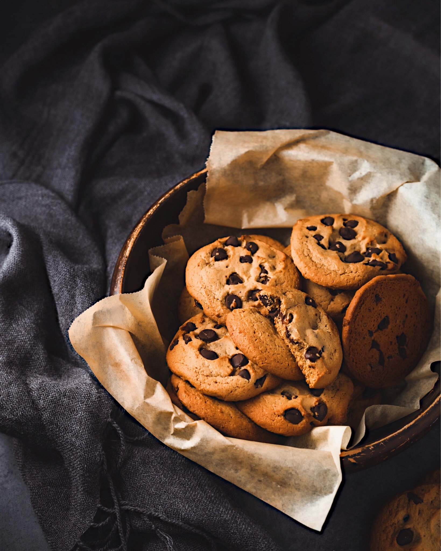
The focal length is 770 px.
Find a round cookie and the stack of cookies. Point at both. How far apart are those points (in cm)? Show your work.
Round cookie: pixel (237, 274), depth ≈ 45.9 cm
Stack of cookies: pixel (296, 329), depth ≈ 42.9 cm
Offset in the image plane ≈ 4.5 cm
Depth offset = 45.9 - 42.9 = 3.0 cm
Distance = √(offset in the image plane² + depth offset²) = √(4.5² + 3.0²) = 5.4 cm
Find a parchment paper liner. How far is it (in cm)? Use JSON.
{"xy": [251, 204], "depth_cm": 50.7}
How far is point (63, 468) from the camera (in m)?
0.464
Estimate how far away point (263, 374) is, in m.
0.431
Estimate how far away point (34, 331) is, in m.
0.488
